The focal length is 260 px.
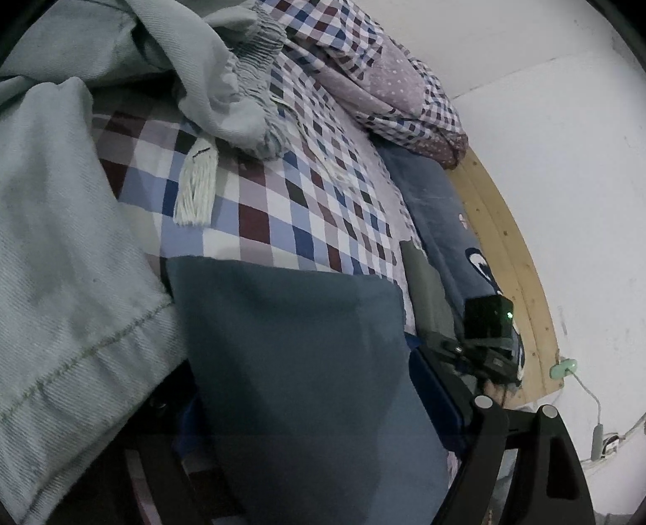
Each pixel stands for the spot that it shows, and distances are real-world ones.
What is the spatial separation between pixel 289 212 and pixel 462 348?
22.0 cm

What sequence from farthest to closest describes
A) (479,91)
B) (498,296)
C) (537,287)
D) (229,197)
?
(479,91) > (537,287) > (498,296) > (229,197)

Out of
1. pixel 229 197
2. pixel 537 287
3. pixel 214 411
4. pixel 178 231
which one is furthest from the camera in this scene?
pixel 537 287

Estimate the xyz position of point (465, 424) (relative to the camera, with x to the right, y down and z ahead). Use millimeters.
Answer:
(46, 51, 61)

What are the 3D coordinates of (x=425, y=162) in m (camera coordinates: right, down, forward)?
(0.385, -0.383, 0.868)

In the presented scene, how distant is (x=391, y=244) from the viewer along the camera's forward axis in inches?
16.59

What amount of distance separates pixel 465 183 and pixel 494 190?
0.140 metres

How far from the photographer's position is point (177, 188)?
0.122 meters

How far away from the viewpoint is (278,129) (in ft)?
0.545

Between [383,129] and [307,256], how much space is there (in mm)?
725

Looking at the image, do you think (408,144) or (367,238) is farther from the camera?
(408,144)

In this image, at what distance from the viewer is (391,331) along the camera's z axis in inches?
9.10

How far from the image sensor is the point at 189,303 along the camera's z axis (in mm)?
90

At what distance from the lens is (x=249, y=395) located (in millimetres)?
98

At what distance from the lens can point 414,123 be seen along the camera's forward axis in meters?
0.706

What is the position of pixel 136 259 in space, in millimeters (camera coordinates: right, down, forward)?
(-70, -2, 78)

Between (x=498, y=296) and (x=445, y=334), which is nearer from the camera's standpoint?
(x=498, y=296)

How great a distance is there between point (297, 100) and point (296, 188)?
21.3 cm

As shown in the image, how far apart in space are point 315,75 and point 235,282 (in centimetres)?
57.6

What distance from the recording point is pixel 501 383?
23.9 centimetres

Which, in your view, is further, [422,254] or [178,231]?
[422,254]

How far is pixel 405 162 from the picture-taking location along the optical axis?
85.1 cm

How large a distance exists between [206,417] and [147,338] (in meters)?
0.038
